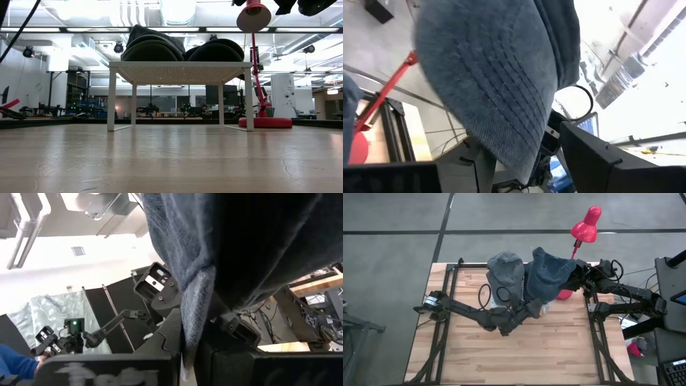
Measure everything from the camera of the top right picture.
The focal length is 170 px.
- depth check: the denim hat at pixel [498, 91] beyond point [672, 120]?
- No.
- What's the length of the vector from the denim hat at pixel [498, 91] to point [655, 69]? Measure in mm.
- 2946 millimetres.
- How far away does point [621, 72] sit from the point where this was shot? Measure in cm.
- 277.4 centimetres.
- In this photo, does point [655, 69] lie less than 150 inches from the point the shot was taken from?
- Yes.
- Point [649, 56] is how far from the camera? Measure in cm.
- 222.9 centimetres.
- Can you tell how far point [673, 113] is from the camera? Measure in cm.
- 229.5 centimetres.
